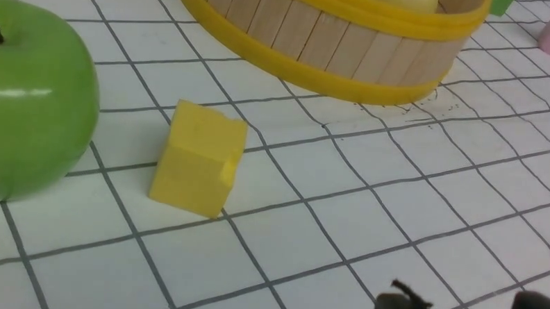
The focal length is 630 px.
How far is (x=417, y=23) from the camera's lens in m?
0.380

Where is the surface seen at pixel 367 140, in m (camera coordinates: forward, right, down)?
(0.379, 0.054, -0.008)

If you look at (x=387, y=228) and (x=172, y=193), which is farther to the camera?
(x=387, y=228)

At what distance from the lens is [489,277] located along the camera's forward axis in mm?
331

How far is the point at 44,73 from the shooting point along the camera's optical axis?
217 mm

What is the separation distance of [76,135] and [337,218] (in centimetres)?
14.3

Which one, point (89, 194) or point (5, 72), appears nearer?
point (5, 72)

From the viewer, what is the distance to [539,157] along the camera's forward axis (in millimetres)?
446

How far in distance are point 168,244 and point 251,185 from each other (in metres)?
0.063

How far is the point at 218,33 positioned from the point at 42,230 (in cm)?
19.5

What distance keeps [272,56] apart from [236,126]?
0.366 feet

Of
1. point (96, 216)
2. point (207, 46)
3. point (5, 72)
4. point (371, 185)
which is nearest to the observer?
point (5, 72)

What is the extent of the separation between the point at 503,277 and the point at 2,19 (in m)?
0.269

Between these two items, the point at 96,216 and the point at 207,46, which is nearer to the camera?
the point at 96,216

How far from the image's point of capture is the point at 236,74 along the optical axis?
379 millimetres

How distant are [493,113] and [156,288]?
31.1 centimetres

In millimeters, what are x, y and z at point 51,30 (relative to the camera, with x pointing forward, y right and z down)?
(231, -83, -46)

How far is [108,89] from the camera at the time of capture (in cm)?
32.2

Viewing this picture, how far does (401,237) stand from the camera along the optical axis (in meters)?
0.327

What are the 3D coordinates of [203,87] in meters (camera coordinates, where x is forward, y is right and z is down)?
(0.356, -0.040, -0.038)

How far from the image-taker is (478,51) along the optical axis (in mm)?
538

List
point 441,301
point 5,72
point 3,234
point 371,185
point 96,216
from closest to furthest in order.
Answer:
point 5,72
point 3,234
point 96,216
point 441,301
point 371,185

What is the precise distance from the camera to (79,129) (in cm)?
23.2
